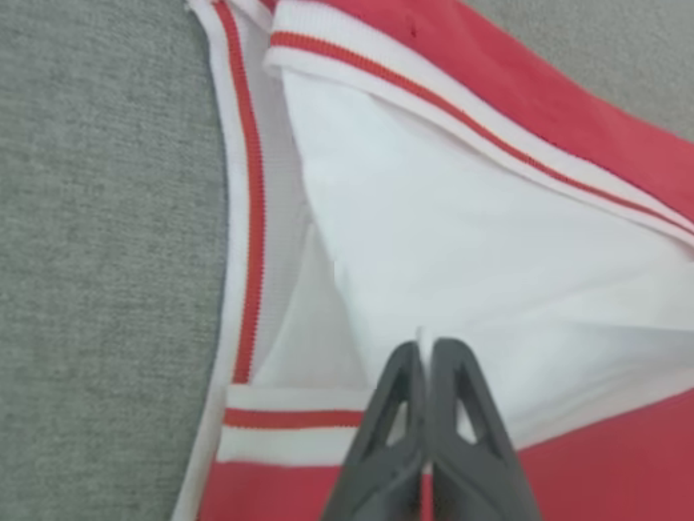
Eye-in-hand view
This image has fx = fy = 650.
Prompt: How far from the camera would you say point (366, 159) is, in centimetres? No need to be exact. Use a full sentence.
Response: Point (366, 159) has a depth from the camera of 17 cm.

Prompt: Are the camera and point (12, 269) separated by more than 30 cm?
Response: no

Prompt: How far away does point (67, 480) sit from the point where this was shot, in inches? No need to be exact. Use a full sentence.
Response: In camera coordinates, point (67, 480) has a depth of 5 in.

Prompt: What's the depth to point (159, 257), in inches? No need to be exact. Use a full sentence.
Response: From the lens, point (159, 257) is about 6 in away.

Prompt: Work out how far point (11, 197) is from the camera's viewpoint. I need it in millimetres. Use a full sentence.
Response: The camera sees point (11, 197) at a depth of 138 mm.

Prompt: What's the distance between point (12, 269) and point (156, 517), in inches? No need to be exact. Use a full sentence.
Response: A string stretched from point (12, 269) to point (156, 517) would measure 2 in.

